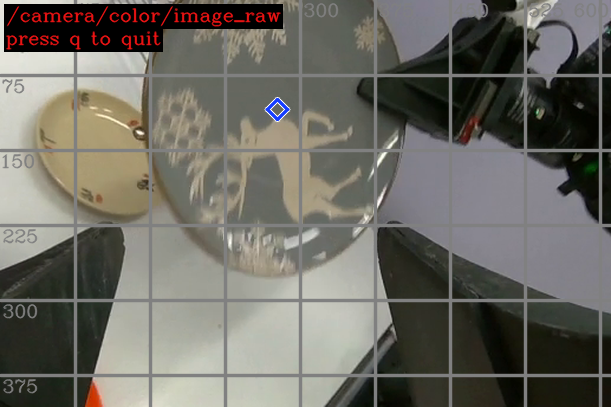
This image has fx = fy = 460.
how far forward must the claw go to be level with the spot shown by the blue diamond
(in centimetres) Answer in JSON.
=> {"answer_cm": 14.3}
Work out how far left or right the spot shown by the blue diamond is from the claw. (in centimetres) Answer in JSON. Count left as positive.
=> {"left_cm": -1.2}
